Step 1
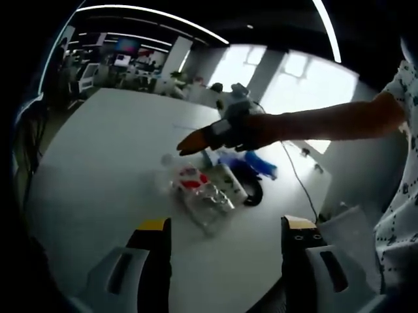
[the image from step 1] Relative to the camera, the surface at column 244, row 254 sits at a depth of 20 centimeters.
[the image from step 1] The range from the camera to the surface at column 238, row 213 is 28 centimeters.
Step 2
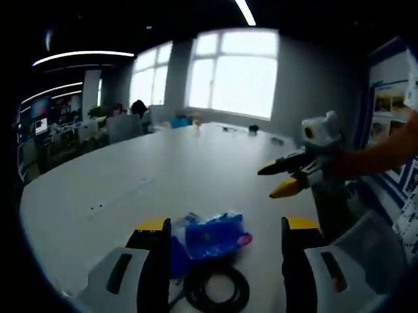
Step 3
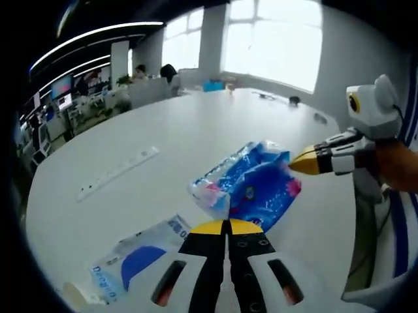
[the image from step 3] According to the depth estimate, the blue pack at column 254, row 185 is 16 centimeters from the camera.
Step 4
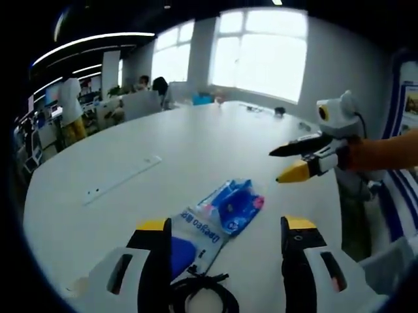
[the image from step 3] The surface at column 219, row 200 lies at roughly 14 centimeters from the camera.
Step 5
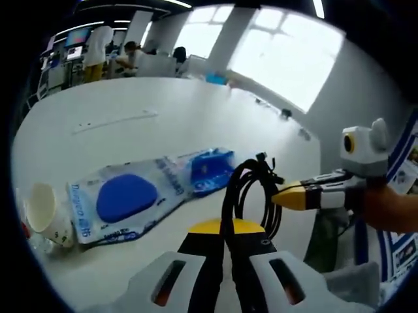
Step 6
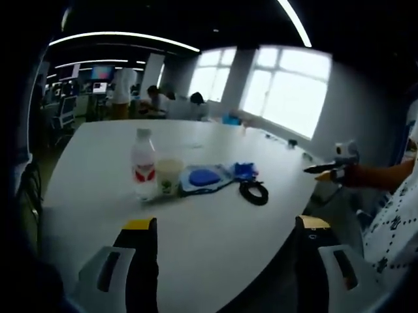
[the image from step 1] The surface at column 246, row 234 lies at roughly 23 centimeters from the camera.
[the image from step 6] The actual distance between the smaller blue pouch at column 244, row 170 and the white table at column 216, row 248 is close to 37 centimeters.
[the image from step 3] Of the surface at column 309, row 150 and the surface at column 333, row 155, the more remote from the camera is the surface at column 309, row 150.
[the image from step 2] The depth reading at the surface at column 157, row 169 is 53 centimeters.
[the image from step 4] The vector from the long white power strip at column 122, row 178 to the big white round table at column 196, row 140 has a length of 34 centimeters.
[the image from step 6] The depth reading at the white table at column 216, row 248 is 24 centimeters.
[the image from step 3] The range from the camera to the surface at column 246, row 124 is 58 centimeters.
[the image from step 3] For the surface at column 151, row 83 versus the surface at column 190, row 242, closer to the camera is the surface at column 190, row 242.
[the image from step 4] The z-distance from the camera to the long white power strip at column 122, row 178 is 32 centimeters.
